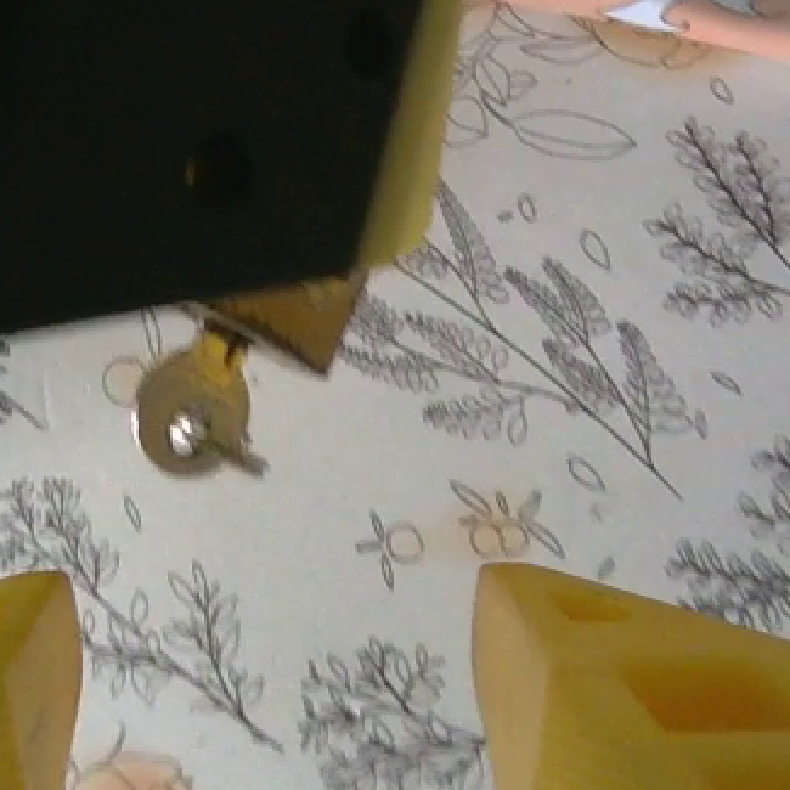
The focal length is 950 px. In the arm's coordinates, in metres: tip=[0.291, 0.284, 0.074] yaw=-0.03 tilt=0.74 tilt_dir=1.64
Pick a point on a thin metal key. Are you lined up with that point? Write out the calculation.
Thin metal key: pixel (195, 402)
Where the gripper would land, going straight down: (305, 590)
Error right in the image ≈ -0.009 m
Error up in the image ≈ 0.022 m
Image right, in the arm's axes = (cos(yaw), sin(yaw)) = (cos(-0.03), sin(-0.03)) = (1.000, -0.030)
Image up, in the arm's axes = (-sin(yaw), cos(yaw)) = (0.030, 1.000)
Move = error right · image right + error up · image up = -0.009 · (1.000, -0.030) + 0.022 · (0.030, 1.000) = (-0.008, 0.022) m
Target = tip + move = (0.291, 0.284) + (-0.008, 0.022) = (0.283, 0.306) m
Distance to move = √((-0.008)² + 0.022²) = 0.023 m
Lined up (within 0.02 m)? 0.023 ≥ 0.02, so no
